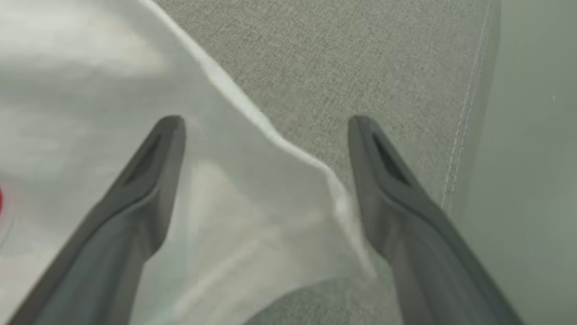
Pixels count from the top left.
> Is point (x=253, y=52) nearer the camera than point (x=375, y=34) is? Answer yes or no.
Yes.
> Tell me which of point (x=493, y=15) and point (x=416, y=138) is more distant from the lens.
point (x=493, y=15)
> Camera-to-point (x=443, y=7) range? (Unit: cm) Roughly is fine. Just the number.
30
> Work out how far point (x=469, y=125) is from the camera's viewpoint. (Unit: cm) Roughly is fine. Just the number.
26
